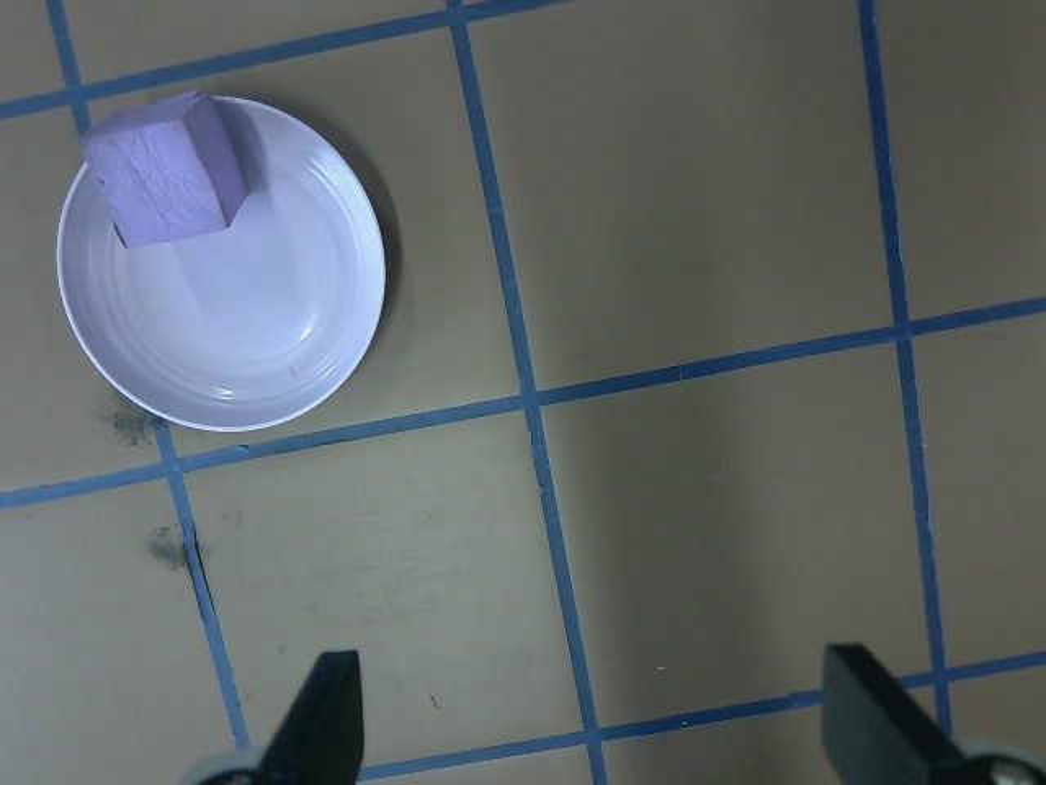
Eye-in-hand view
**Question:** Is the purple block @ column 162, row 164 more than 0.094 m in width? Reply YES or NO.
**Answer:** NO

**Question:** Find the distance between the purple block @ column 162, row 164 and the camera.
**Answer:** 40.0 cm

